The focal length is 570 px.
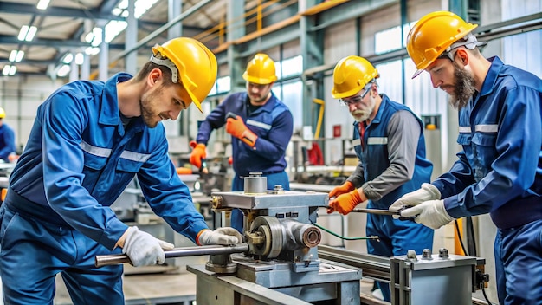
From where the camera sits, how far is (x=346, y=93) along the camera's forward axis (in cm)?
263

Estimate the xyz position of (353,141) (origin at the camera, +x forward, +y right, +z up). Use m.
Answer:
(2.73, 0.40, 0.05)

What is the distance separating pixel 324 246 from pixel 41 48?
1312cm

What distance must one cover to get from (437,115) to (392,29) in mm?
2063

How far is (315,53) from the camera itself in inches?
303

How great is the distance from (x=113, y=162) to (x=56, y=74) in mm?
15911

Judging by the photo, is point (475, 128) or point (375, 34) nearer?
point (475, 128)

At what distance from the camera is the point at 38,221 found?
161 centimetres

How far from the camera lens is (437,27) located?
172 cm

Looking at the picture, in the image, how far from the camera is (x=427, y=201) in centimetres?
175

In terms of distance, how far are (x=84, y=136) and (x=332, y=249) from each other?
0.90 m

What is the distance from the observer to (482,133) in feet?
5.34

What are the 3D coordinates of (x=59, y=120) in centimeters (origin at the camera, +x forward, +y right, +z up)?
(148, -55, 8)

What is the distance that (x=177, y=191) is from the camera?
1.86 m

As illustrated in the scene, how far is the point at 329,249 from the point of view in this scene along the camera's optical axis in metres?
1.97

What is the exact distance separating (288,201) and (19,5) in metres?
8.62

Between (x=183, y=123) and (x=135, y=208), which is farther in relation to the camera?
(x=183, y=123)

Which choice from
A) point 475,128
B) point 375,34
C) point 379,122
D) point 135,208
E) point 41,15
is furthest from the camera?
point 41,15

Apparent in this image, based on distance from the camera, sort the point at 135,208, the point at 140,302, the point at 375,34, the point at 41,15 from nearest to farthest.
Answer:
the point at 140,302
the point at 135,208
the point at 375,34
the point at 41,15

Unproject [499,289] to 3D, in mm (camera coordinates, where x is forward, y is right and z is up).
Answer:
(1683, 675, -406)

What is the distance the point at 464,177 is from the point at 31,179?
1366 millimetres

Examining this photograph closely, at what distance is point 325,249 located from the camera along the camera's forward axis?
1982 mm

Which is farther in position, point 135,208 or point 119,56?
point 119,56
